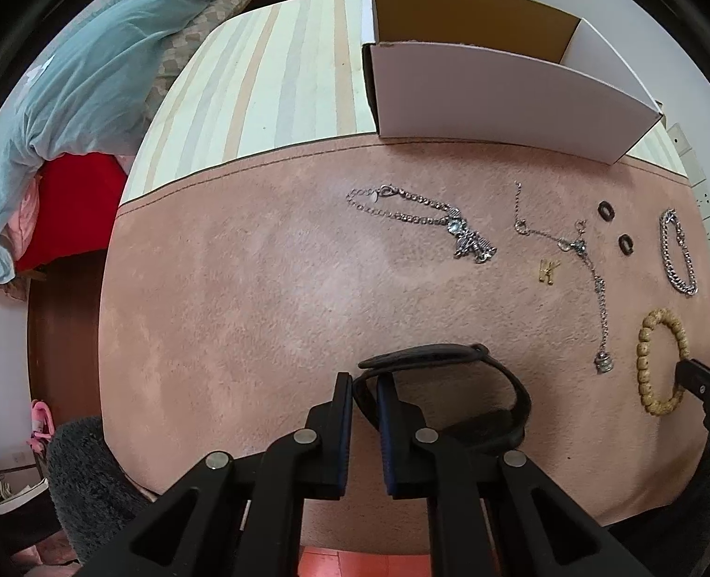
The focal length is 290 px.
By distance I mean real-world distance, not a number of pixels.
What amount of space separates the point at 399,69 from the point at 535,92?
0.076 metres

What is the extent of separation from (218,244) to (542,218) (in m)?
0.204

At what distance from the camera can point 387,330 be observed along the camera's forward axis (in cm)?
14.5

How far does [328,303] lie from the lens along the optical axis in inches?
5.98

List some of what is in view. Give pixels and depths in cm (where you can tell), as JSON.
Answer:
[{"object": "striped cloth", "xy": [277, 78], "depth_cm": 19.6}, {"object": "silver charm bracelet", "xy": [421, 218]}, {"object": "white cardboard box", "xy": [505, 106], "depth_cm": 12.3}, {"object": "pink mat", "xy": [249, 288], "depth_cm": 16.0}, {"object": "gold letter charm", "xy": [548, 270], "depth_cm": 13.9}, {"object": "black band bracelet", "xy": [459, 390]}]

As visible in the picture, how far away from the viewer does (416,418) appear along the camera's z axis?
8.6 centimetres

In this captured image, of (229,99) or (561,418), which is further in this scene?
(229,99)

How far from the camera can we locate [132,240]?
7.25 inches

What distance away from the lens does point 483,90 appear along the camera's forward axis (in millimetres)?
115

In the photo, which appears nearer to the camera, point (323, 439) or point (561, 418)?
point (323, 439)

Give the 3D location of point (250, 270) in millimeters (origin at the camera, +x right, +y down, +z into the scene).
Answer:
(-62, -11, 162)

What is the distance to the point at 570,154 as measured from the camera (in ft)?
0.493

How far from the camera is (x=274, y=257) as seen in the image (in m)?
0.161

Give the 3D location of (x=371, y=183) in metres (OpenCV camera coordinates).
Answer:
(0.009, -0.062, 0.162)

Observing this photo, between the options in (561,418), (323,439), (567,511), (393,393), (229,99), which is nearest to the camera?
(567,511)

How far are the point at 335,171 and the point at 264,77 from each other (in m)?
0.143

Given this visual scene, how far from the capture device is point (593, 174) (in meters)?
0.145

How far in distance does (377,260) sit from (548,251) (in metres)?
0.103
